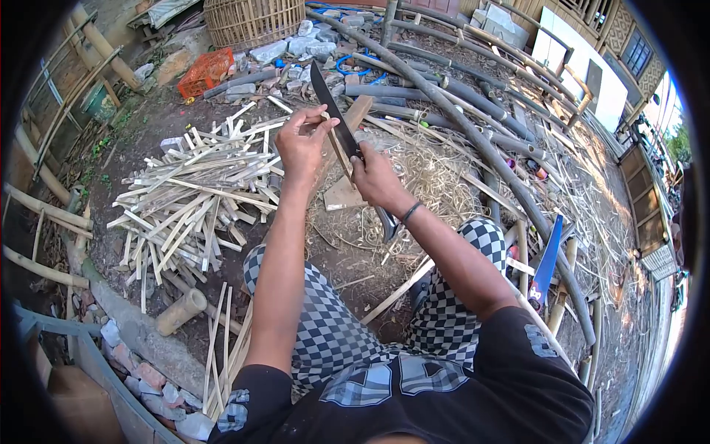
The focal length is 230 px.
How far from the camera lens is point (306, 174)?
0.349 meters

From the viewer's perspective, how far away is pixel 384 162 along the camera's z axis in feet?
1.207

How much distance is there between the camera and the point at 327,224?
80.1cm

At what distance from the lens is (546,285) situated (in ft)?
2.304

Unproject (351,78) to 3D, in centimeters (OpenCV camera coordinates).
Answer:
(-0.2, -80.0, 112.2)

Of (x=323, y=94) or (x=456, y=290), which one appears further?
(x=323, y=94)

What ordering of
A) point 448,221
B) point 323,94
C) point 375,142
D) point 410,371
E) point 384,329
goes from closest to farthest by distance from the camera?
point 410,371, point 323,94, point 384,329, point 448,221, point 375,142

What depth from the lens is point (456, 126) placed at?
937mm

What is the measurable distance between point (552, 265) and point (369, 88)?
125.7 centimetres

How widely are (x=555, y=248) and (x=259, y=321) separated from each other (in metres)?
1.111

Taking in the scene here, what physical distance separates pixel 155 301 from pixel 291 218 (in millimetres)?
833

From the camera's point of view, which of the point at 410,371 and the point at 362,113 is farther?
the point at 362,113

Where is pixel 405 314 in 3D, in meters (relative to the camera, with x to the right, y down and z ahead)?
(0.179, 0.321, 0.703)

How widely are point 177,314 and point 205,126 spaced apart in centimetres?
95.2

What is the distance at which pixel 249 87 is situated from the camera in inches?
41.52

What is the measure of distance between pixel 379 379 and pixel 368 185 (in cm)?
29.7

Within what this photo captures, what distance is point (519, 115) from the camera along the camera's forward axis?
1.138 meters

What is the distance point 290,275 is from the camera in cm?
33.5

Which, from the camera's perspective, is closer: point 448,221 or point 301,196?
point 301,196

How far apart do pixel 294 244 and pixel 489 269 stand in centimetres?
30.8

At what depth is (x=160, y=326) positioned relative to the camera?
0.522 metres

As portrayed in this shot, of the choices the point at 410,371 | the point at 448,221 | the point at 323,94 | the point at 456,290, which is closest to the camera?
the point at 410,371

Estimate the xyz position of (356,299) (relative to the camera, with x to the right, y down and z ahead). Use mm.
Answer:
(14, 266, 725)
